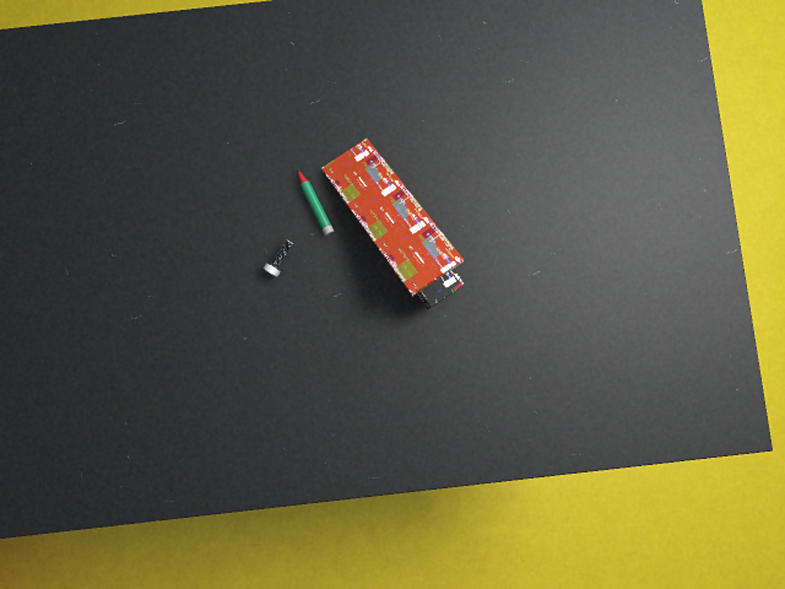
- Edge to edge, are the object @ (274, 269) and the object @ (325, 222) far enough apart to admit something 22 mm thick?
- yes
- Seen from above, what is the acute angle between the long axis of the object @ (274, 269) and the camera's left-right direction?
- roughly 58°
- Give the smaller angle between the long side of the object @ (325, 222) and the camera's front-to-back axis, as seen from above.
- roughly 26°
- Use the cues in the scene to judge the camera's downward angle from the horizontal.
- roughly 86°
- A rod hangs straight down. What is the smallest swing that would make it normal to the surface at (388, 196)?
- roughly 22°
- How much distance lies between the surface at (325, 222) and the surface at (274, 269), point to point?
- roughly 96 mm
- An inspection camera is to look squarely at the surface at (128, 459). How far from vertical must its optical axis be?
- roughly 0°
